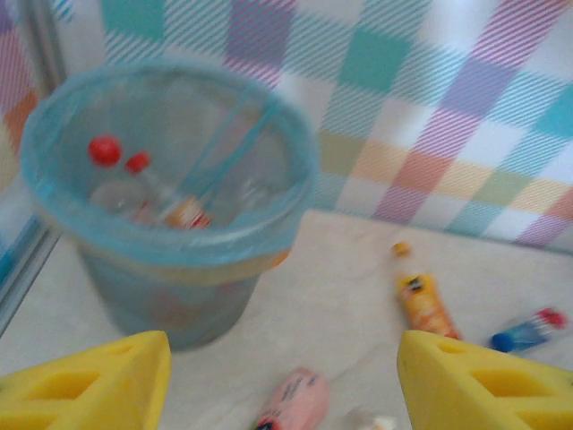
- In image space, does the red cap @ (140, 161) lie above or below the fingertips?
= above
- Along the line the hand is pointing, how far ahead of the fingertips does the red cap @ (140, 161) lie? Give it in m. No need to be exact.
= 0.37
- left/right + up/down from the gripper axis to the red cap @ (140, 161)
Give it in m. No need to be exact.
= 0.18 left; 0.06 down
